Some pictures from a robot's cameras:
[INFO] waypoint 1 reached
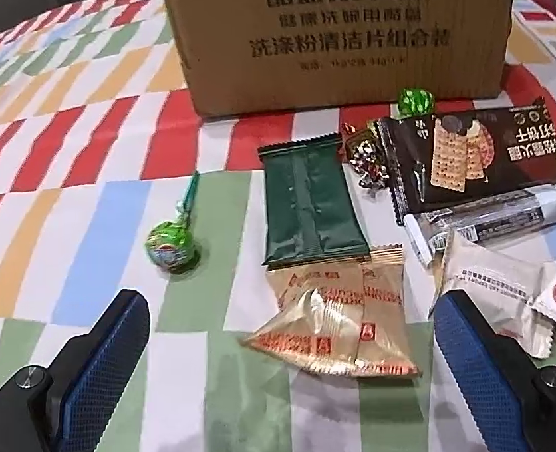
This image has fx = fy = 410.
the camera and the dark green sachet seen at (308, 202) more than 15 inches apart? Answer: no
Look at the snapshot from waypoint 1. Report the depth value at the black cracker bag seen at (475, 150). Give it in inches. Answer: 8.3 inches
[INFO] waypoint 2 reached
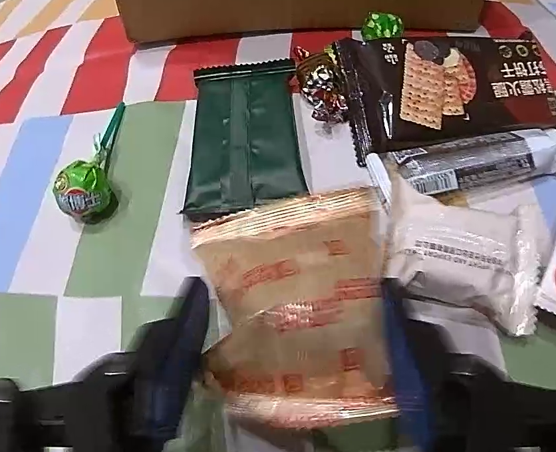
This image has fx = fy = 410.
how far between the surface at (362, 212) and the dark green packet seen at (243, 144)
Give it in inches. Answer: 2.8 inches
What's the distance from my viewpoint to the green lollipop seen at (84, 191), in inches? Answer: 6.1 inches
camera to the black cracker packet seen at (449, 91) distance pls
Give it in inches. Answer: 6.8 inches
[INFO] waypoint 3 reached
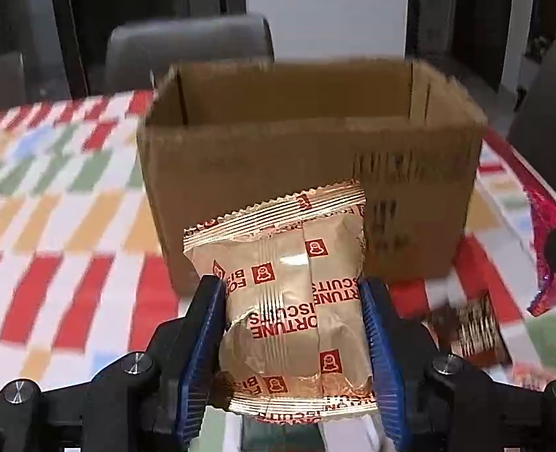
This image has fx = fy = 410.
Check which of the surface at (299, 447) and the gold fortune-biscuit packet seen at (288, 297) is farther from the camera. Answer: the surface at (299, 447)
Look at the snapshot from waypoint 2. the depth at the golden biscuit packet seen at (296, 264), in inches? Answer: 4.4 inches
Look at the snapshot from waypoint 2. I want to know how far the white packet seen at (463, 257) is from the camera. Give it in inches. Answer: 4.9 inches
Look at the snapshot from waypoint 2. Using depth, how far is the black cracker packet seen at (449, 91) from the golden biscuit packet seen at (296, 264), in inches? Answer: 4.8 inches
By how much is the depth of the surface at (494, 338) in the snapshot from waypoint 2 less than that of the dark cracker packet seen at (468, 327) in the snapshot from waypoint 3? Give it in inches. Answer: 5.3 inches
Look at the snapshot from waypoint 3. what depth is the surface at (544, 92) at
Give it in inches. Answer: 28.4 inches
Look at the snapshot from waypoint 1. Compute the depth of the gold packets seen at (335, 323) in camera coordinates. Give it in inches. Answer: 5.8 inches
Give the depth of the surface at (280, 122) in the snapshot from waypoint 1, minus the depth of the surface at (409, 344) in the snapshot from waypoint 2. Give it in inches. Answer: 8.0 inches
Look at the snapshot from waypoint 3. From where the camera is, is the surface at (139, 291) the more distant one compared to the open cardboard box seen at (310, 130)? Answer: yes
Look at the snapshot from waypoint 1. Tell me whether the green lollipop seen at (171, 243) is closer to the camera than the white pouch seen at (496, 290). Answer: no
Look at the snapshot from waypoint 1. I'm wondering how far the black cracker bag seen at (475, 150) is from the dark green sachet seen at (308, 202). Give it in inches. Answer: 4.0 inches
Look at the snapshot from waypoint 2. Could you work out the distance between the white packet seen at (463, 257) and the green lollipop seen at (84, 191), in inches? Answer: 5.8 inches
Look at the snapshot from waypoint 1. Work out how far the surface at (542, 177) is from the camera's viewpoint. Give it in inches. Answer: 8.0 inches
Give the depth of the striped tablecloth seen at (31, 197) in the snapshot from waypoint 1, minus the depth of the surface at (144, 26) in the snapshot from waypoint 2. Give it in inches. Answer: 2.2 inches
